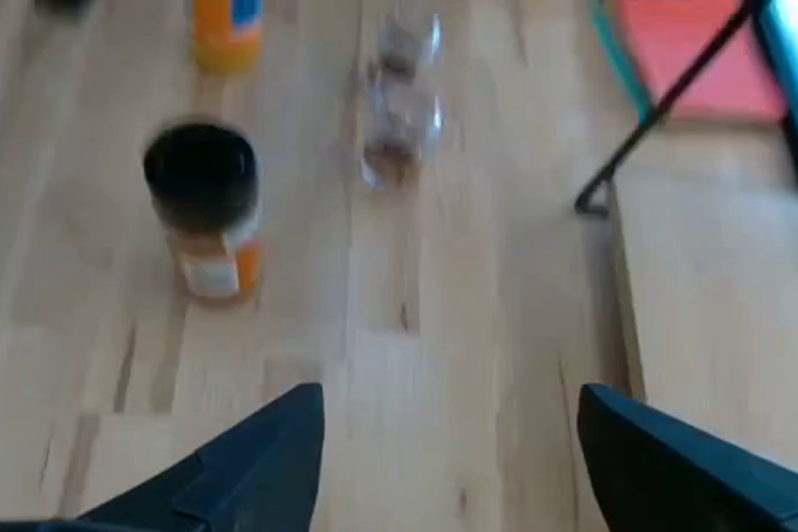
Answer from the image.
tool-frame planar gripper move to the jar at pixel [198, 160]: Left: 92 mm and up: 35 mm
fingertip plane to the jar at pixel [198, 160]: 132 mm
